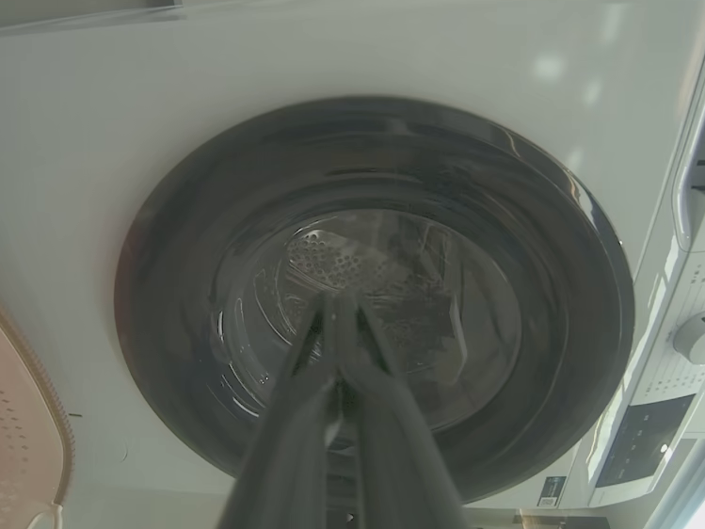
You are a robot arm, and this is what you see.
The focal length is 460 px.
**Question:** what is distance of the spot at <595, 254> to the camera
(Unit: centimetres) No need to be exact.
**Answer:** 38 cm from the camera.

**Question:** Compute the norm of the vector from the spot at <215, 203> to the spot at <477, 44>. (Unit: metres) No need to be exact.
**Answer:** Close to 0.24 m.

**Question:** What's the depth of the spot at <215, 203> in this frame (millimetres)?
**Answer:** 383 mm or so.

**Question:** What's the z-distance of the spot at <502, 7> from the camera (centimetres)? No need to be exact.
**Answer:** Somewhere near 32 cm.

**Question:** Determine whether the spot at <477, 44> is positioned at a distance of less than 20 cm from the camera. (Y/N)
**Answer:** N.

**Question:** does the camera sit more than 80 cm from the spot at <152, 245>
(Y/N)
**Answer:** N.

